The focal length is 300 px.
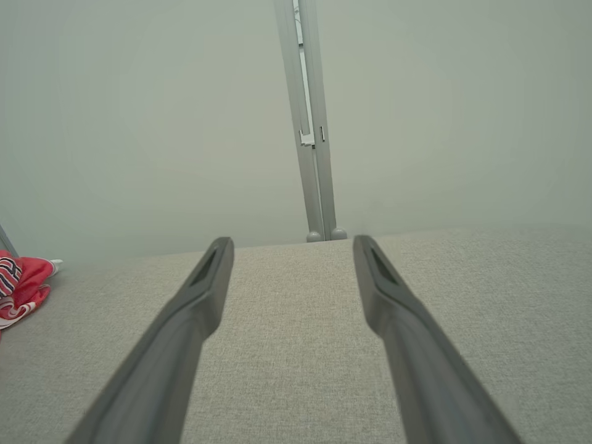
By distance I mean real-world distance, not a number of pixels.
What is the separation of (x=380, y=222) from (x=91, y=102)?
2.548 ft

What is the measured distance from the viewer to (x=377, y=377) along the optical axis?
25.4cm

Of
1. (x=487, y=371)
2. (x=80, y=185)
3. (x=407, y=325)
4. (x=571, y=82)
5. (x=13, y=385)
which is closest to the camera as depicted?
(x=407, y=325)

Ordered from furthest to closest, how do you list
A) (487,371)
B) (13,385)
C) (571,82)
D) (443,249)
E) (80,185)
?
(80,185)
(571,82)
(443,249)
(13,385)
(487,371)

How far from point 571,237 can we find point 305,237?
52.8 centimetres

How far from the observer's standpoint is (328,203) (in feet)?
2.541

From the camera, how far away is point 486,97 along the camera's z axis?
0.643 metres

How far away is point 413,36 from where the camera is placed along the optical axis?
0.609m

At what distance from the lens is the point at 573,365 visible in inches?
9.60

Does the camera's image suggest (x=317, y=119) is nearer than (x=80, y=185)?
Yes

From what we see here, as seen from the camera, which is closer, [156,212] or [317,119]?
[317,119]

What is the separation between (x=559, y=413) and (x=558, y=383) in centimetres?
2.7

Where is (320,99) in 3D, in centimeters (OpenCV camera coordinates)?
(5.5, -27.1, 67.2)

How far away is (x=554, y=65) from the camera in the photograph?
0.608 metres

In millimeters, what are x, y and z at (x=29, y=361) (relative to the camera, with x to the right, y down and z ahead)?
(-298, 157, 314)

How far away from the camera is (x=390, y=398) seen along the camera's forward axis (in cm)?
23.7

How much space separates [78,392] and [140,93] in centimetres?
64.1

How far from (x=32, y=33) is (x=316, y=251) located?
822mm

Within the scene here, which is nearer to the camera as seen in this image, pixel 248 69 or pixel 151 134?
pixel 248 69

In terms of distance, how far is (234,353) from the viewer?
29.1cm

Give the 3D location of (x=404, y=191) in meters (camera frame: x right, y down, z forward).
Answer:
(0.262, -0.074, 0.746)

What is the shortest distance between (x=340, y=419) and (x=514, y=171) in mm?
716

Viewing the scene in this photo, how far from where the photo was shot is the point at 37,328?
366 millimetres
